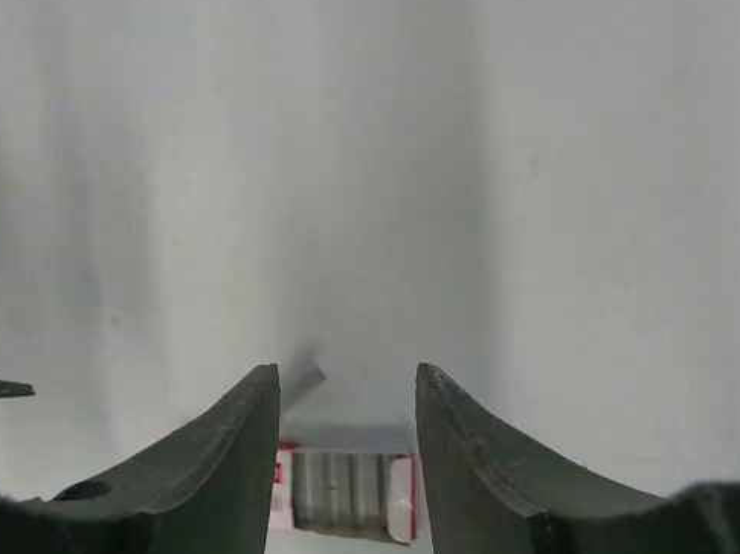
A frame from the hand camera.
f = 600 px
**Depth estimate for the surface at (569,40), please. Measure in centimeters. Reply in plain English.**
The depth is 25.1 centimetres.

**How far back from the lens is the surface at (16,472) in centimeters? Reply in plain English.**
I'd estimate 34.6 centimetres.

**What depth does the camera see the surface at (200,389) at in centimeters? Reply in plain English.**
30.6 centimetres or so.

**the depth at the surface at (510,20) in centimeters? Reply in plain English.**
Approximately 25.8 centimetres.

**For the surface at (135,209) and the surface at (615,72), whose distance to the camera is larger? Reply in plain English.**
The surface at (135,209) sits farther back.

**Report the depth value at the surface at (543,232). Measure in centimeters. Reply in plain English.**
Its depth is about 25.3 centimetres.

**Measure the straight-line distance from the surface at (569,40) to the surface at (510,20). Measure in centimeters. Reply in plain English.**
Estimated: 2.6 centimetres.

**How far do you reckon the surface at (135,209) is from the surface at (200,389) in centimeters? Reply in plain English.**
Best guess: 10.3 centimetres.

